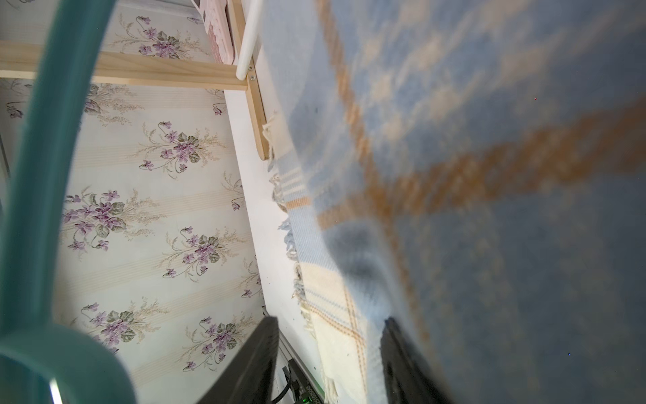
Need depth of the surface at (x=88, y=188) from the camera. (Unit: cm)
45.4 centimeters
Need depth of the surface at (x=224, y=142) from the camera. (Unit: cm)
57.9 centimeters
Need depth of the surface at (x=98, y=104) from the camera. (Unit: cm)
46.4 centimeters
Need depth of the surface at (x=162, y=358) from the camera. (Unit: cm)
50.3 centimeters
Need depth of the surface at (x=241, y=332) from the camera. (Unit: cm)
58.5 centimeters
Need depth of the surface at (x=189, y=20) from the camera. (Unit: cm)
54.9 centimeters
